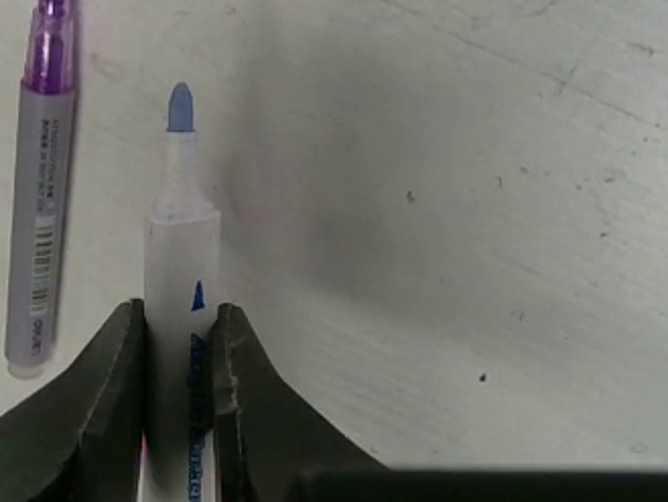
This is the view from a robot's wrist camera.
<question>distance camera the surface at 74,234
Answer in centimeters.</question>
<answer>17.9 centimeters</answer>
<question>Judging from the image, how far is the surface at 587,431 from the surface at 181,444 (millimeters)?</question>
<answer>87 millimeters</answer>
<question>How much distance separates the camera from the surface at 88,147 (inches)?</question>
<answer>6.5 inches</answer>
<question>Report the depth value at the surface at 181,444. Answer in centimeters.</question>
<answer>13.4 centimeters</answer>
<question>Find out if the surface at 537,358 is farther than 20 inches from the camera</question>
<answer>nope</answer>
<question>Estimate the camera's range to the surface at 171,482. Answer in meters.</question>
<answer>0.136 meters</answer>
